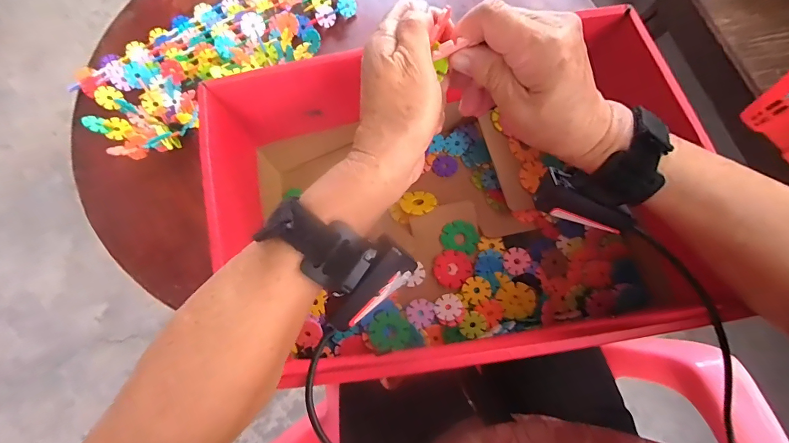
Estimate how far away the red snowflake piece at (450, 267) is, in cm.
44.0
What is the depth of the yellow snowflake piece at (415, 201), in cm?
46.1
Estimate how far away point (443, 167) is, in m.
0.491
